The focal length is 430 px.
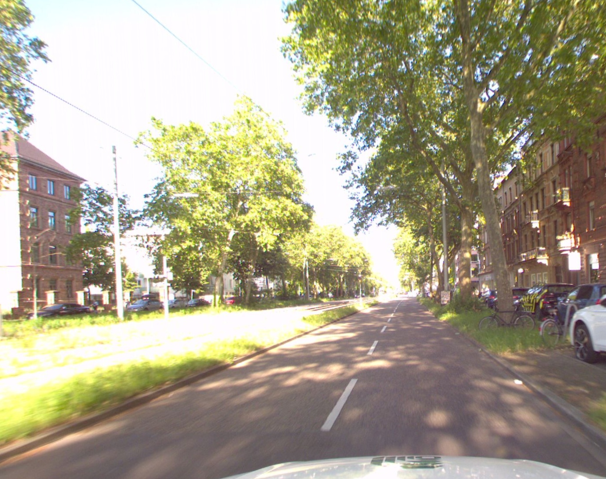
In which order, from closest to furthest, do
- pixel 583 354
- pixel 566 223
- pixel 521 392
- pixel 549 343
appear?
1. pixel 521 392
2. pixel 583 354
3. pixel 549 343
4. pixel 566 223

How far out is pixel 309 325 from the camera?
18.1 m

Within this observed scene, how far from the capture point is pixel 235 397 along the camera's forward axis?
6.57 m

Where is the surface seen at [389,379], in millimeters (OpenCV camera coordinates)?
(1528, 2426, 7221)

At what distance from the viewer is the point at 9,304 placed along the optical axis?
5137 cm

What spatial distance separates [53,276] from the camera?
183 feet

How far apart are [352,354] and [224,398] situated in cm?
446

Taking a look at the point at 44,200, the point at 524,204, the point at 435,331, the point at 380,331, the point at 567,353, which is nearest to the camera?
the point at 567,353

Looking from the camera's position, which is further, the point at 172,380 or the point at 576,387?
the point at 172,380

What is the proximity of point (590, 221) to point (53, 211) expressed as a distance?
56041 millimetres

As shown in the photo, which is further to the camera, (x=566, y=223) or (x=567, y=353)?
(x=566, y=223)

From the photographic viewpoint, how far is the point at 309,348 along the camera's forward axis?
480 inches

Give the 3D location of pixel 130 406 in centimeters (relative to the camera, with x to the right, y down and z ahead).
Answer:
(-229, 229, 637)

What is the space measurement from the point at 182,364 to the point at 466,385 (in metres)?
5.17

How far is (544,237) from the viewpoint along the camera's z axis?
3774cm

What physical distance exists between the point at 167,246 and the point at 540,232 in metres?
33.5

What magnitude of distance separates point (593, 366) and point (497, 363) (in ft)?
6.40

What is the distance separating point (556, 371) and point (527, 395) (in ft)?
4.60

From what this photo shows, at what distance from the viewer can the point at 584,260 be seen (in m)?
28.5

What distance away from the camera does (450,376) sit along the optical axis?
7.07 metres

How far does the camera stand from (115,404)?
6.21m

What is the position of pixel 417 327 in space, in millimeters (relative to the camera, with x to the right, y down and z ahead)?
(4868, 3653, 17392)

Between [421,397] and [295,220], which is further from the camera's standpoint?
[295,220]
